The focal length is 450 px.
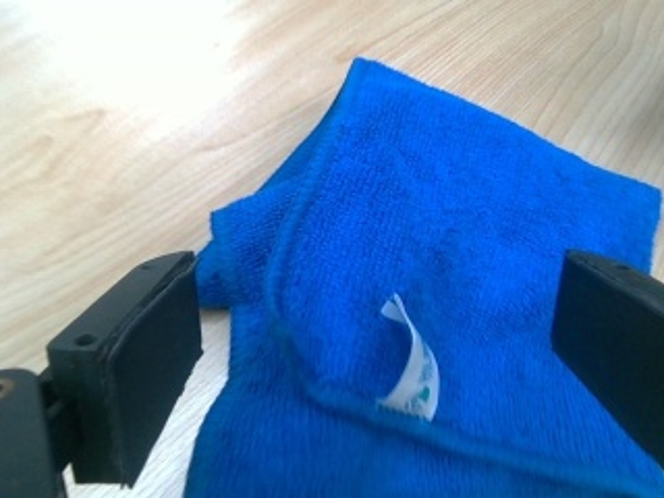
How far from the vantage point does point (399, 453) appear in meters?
0.13

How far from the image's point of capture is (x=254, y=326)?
0.14 metres

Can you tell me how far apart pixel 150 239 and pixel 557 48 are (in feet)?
0.83

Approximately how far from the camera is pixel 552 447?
134 mm

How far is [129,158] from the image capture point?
19.2cm

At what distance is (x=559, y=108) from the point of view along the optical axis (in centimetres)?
24.0

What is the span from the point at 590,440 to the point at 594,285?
0.247 feet

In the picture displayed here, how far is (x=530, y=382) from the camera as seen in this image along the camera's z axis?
5.73 inches

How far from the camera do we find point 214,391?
0.15 metres

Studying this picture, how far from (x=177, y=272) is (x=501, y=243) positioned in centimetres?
11.9

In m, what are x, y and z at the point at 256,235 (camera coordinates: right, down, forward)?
(-0.025, -0.004, 0.146)

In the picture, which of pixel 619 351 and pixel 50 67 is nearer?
pixel 619 351

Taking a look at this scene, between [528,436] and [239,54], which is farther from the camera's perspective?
[239,54]

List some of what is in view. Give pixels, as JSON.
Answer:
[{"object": "blue cloth", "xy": [449, 281]}, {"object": "small white label", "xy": [416, 364]}]

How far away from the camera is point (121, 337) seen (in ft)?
0.21

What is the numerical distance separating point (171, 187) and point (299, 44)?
0.372 feet

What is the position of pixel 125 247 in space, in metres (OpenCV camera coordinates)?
(-0.079, 0.000, 0.170)
